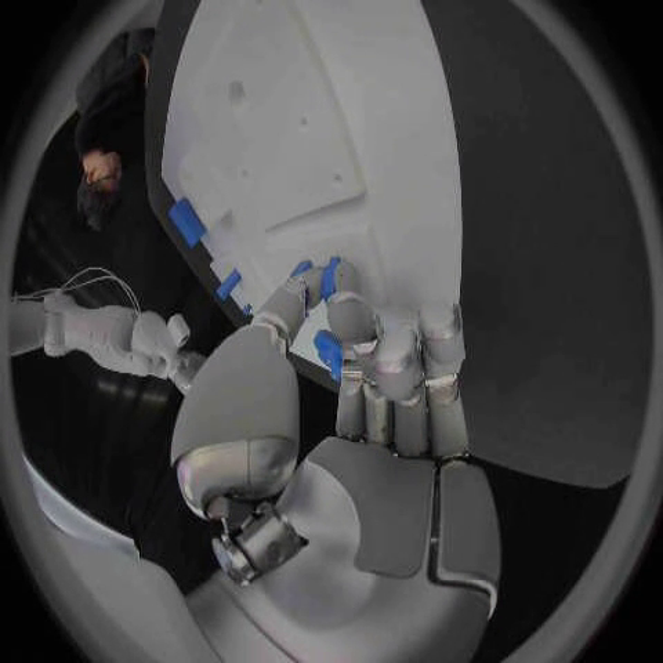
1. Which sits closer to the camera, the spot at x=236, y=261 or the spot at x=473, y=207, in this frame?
The spot at x=473, y=207.
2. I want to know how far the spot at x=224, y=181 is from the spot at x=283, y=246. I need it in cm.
8.3 cm.
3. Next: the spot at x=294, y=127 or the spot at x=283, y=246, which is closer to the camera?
The spot at x=294, y=127.
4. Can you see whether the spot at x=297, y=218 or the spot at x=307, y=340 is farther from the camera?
The spot at x=307, y=340.
